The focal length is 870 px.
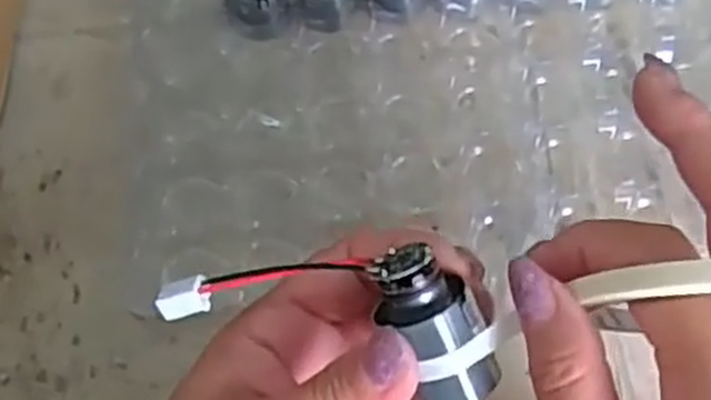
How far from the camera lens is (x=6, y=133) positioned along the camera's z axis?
1.339 ft

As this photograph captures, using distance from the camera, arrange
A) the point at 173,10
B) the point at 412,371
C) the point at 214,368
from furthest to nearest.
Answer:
the point at 173,10 > the point at 214,368 > the point at 412,371

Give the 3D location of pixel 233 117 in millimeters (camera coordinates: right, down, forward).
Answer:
(-55, -38, 402)

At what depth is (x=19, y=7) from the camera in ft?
1.40

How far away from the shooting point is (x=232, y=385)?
255 millimetres

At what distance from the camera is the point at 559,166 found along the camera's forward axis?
1.270 feet

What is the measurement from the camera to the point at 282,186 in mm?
391

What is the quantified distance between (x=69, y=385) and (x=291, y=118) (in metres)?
0.15

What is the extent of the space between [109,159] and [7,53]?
74mm

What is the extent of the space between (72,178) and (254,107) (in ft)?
0.28

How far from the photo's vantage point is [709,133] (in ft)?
0.73

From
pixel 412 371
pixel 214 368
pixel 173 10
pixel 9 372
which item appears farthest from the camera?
pixel 173 10

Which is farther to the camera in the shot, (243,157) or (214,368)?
(243,157)

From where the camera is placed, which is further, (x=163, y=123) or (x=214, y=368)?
(x=163, y=123)

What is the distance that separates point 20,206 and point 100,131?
0.05m

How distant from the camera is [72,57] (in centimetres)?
41.9

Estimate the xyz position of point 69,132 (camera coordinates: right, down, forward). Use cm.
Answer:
(-13.0, -3.1, 40.6)

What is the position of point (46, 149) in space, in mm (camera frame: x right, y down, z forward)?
(-140, -23, 404)

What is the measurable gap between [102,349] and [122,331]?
0.01 m

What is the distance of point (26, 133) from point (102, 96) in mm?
38

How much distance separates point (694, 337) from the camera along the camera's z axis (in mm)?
205

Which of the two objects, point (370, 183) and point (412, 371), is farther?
point (370, 183)

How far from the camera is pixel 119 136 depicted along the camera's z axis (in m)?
0.40
